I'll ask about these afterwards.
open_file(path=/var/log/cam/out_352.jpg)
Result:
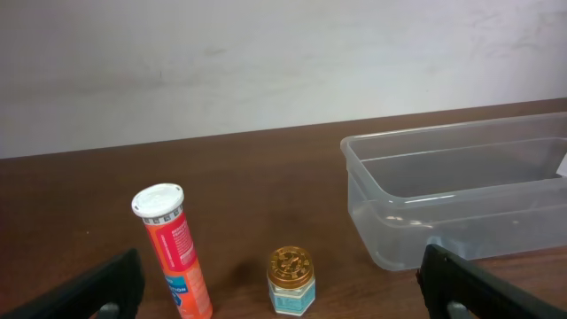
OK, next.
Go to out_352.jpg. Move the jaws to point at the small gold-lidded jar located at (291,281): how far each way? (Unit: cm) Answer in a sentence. Go 1 centimetre to the right and 12 centimetres down.
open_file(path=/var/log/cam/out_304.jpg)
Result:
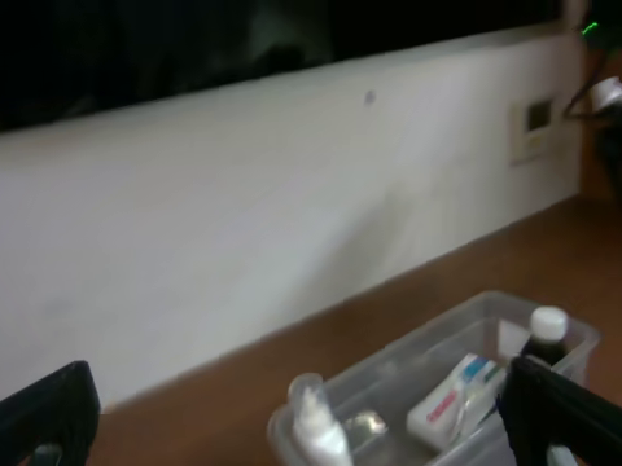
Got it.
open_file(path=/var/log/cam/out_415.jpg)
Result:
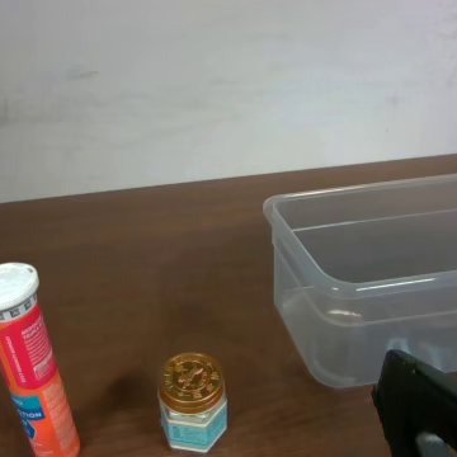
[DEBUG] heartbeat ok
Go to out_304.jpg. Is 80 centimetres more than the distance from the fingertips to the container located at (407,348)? yes
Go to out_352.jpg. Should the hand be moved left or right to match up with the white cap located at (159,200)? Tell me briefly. From what I can see, left.
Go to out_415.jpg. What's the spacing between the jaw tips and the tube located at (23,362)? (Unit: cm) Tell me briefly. 14 centimetres.
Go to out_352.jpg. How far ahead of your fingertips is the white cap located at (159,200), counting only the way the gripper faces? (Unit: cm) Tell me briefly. Estimated 9 centimetres.
